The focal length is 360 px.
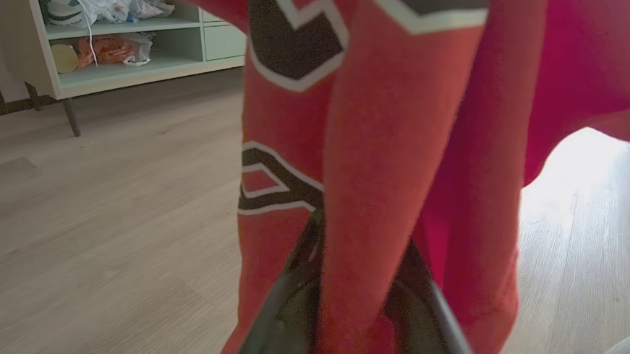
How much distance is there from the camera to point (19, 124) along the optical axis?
138.4cm

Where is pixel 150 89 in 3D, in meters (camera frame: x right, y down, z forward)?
(-0.783, -0.417, 1.776)

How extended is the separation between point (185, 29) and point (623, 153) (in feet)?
6.768

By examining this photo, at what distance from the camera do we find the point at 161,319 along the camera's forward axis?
71.3 cm

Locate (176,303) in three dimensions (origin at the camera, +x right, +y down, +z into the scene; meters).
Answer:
(-0.268, 0.247, 0.746)

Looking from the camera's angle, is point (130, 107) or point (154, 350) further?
point (130, 107)

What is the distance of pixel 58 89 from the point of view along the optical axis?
1.242 meters

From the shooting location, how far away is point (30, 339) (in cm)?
66.8

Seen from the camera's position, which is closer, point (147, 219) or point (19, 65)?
point (147, 219)

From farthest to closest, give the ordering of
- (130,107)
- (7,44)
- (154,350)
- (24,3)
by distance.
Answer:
(130,107) → (7,44) → (24,3) → (154,350)

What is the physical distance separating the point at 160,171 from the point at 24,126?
633 millimetres

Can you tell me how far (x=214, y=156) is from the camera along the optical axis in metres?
1.263

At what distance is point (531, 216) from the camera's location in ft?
3.497

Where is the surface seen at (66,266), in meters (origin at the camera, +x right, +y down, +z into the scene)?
(-0.524, 0.189, 0.819)

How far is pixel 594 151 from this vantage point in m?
1.526

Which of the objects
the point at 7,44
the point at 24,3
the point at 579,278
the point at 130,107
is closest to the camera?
the point at 579,278

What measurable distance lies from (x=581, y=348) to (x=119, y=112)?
1684 mm

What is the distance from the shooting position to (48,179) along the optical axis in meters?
1.096

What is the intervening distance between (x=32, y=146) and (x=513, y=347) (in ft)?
4.912

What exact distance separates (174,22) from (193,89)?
410 mm

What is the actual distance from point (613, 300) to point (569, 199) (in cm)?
46.0

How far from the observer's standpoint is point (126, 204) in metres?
1.011
